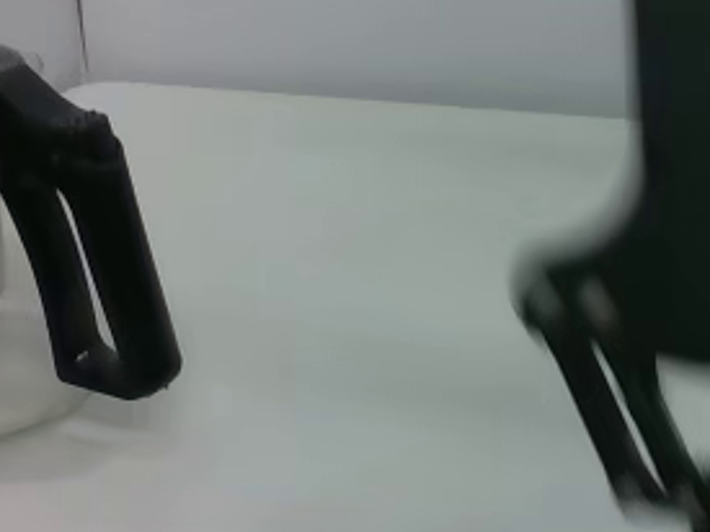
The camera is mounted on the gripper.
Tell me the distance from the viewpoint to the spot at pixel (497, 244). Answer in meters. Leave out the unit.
0.661
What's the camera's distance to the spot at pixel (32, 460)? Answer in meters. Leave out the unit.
0.499
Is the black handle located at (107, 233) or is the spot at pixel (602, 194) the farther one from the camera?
spot at pixel (602, 194)
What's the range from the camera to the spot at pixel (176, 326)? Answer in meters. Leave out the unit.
0.591
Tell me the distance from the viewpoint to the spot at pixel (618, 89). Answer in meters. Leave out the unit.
0.837
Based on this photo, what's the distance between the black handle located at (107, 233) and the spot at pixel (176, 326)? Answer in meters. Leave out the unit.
0.123
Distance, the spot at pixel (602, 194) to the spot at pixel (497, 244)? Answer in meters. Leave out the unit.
0.082
